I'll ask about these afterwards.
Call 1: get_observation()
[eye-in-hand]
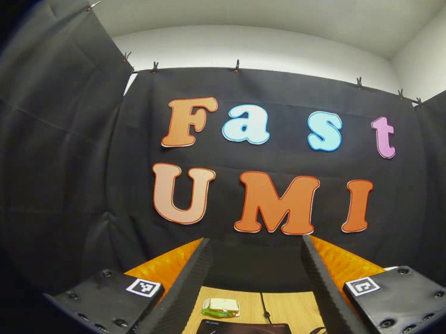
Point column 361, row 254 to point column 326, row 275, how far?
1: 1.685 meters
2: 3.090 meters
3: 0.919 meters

3

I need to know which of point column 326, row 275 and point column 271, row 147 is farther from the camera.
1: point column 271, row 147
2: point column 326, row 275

1

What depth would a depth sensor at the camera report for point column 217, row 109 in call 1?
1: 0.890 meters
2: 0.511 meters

1

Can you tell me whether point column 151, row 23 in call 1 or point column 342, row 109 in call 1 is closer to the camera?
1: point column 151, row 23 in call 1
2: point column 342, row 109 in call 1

2

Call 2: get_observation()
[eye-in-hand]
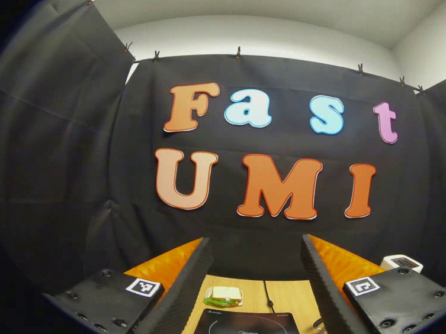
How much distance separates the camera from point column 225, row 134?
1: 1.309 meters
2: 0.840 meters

2

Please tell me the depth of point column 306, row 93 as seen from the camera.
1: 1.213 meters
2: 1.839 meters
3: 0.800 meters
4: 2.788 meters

3

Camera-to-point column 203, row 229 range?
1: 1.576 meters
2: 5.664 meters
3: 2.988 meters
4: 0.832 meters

4

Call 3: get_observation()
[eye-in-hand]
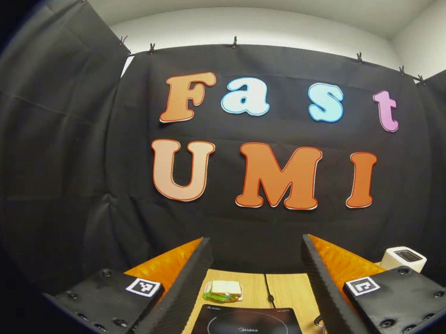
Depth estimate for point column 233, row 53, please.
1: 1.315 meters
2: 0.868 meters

2

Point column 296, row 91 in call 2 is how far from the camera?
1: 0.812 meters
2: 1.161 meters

1

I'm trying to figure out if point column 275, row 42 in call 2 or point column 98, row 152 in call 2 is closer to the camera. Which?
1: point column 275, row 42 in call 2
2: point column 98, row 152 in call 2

2

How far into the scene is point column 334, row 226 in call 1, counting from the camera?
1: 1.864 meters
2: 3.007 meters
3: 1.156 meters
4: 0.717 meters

4

